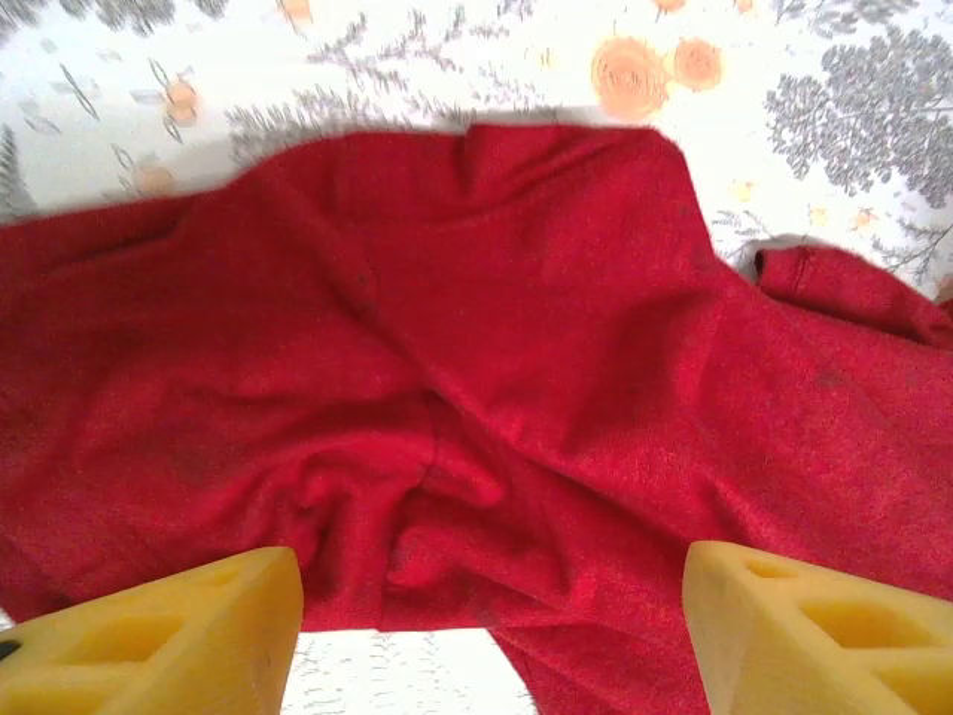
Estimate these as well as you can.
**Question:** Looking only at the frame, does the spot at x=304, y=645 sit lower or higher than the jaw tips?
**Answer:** Lower.

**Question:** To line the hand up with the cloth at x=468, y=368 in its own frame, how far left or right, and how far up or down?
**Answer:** Left by 0.3 inches, down by 0.9 inches.

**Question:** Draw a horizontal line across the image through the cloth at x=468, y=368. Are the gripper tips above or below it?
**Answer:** Below.

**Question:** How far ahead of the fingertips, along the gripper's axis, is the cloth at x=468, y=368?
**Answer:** 4.7 inches.

